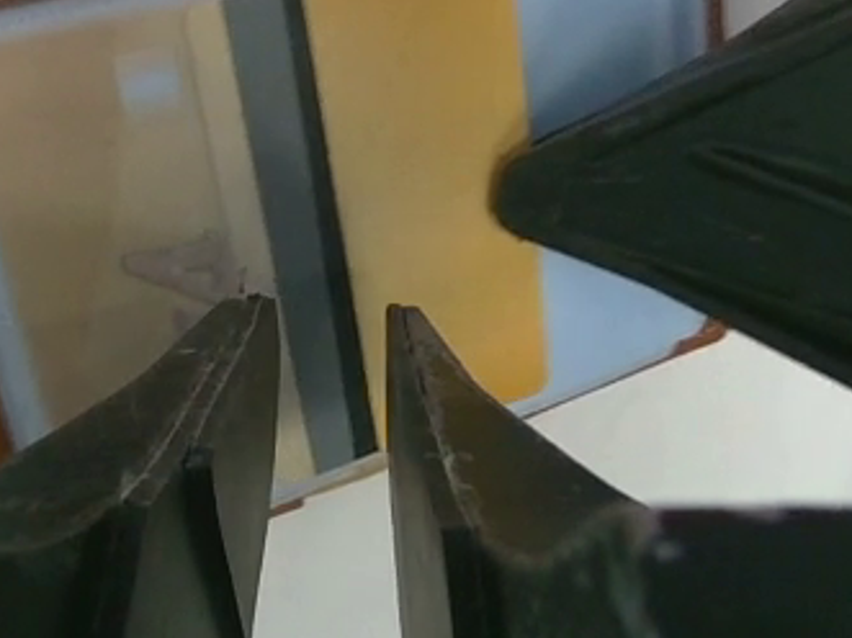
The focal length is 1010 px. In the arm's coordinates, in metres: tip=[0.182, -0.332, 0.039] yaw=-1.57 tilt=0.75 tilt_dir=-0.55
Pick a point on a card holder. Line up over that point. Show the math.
Card holder: at (86, 145)
Going straight down, the gripper lands at: (270, 280)
Gap right in the picture ≈ -0.028 m
Gap up in the picture ≈ 0.025 m
Picture right, in the arm's axes = (cos(yaw), sin(yaw)) = (cos(-1.57), sin(-1.57)) = (0.001, -1.000)
Picture up, in the arm's axes = (-sin(yaw), cos(yaw)) = (1.000, 0.001)
Move = gap right × picture right + gap up × picture up = -0.028 × (0.001, -1.000) + 0.025 × (1.000, 0.001) = (0.025, 0.028) m
New position = tip + move = (0.182, -0.332) + (0.025, 0.028) = (0.207, -0.304) m
Length of the move = √(0.025² + 0.028²) = 0.038 m
Lined up already (within 0.02 m)? 0.038 ≥ 0.02, so no
